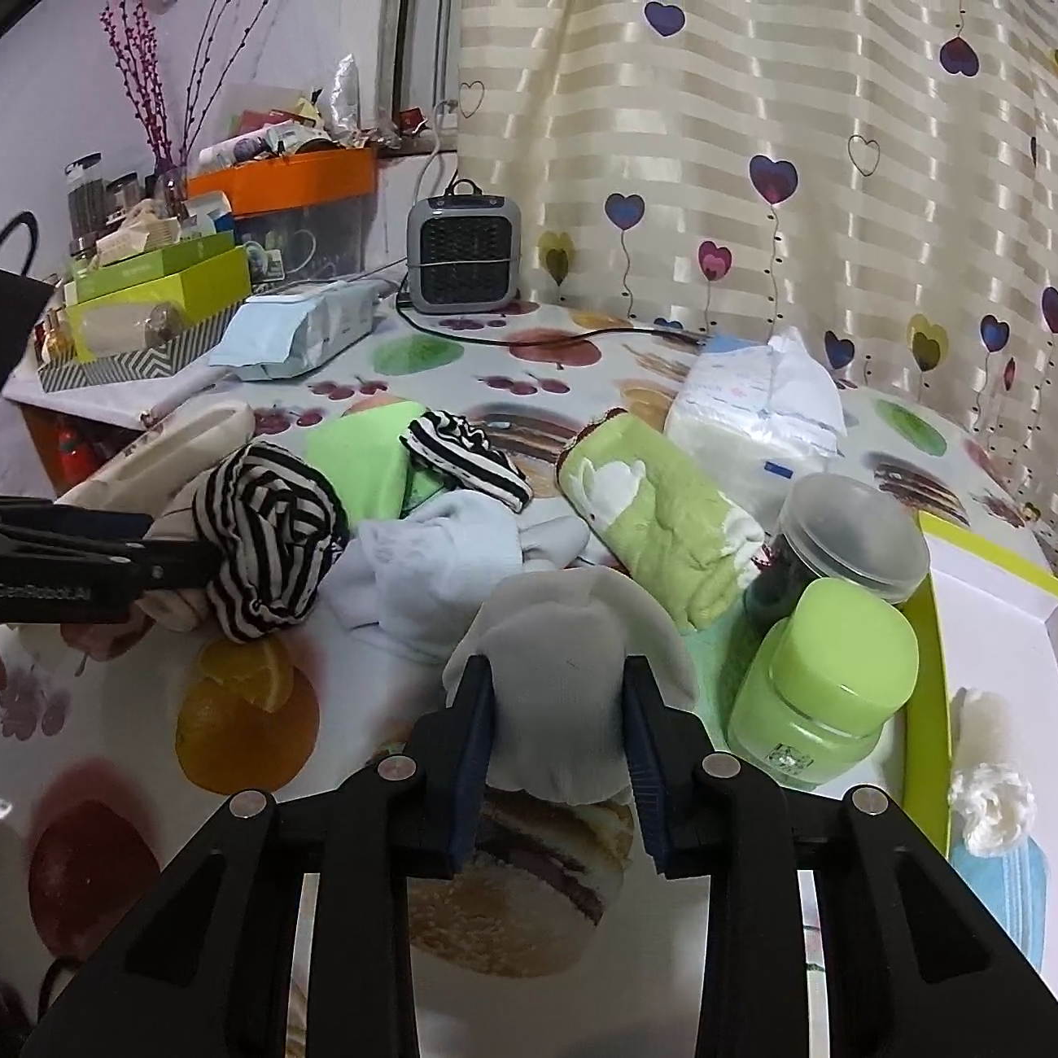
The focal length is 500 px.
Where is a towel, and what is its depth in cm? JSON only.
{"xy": [684, 541], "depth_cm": 18.7}
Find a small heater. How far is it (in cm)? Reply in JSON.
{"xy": [462, 240], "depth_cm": 43.2}
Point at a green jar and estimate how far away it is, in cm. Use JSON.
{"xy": [832, 670], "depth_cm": 12.3}
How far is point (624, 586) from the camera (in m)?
0.12
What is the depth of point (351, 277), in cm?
65.3
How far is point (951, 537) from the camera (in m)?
0.23
